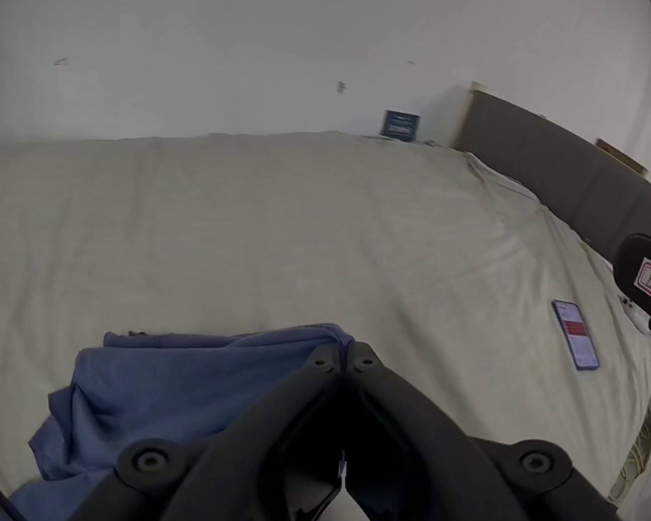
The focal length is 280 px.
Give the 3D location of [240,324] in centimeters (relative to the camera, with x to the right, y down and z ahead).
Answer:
(-10.9, 8.3, 35.0)

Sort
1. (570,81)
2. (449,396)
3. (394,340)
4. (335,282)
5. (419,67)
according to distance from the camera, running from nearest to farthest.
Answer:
1. (449,396)
2. (394,340)
3. (335,282)
4. (419,67)
5. (570,81)

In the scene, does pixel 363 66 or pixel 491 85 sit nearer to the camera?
pixel 363 66

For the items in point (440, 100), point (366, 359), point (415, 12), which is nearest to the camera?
point (366, 359)

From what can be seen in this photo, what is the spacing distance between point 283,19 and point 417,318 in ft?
3.018

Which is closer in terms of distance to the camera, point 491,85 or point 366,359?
point 366,359

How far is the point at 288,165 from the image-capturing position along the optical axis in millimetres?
714

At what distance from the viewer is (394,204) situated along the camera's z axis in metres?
0.634

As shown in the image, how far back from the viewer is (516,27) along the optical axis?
0.841 meters

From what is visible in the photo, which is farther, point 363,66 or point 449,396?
point 363,66

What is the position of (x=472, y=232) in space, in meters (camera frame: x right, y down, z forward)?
(0.342, -0.058, 0.598)

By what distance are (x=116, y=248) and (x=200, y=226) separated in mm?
154

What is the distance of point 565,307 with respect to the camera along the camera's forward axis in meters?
0.457

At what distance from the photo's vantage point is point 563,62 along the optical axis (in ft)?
3.393

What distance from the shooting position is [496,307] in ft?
1.439

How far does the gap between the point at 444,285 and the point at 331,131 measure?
30.80 inches

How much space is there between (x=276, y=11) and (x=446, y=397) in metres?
1.044

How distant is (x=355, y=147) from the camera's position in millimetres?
883

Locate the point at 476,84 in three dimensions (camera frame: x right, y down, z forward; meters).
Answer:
(0.659, -0.755, 0.952)

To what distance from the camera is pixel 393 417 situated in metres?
0.068

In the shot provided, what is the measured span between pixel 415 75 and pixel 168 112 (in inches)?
37.15

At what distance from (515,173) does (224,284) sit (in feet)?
3.319

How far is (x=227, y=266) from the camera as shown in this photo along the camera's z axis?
41.4cm
